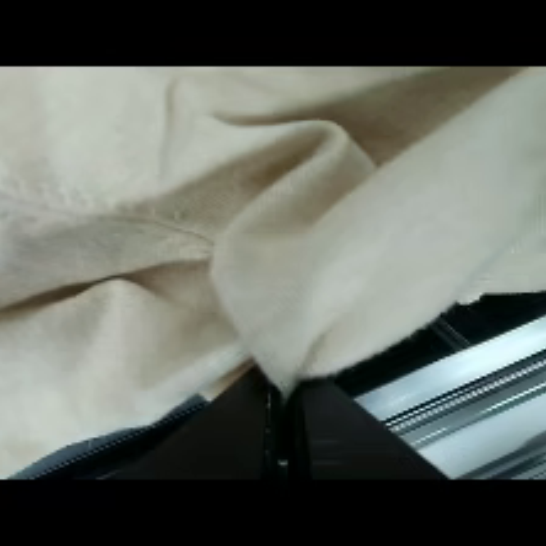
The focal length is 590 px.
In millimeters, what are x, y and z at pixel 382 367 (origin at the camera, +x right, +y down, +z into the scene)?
(61, 53, 330)

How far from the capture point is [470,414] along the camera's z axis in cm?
35.2

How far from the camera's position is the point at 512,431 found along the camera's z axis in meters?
0.360

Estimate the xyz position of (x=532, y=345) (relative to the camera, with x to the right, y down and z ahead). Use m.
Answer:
(0.153, 0.043, 0.349)

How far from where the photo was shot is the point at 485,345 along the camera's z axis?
0.341 metres

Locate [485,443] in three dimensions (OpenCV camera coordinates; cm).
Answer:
(12.9, 10.4, 35.8)

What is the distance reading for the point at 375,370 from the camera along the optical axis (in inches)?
12.96

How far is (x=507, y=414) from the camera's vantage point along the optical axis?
354 mm

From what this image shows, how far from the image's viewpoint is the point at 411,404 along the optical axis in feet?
1.124

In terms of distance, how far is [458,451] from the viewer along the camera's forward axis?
35.4cm

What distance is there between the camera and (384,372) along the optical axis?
0.331 metres

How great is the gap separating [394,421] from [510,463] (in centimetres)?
8.8

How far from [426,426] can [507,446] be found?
0.193 ft

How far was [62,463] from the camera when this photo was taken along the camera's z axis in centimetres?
28.2
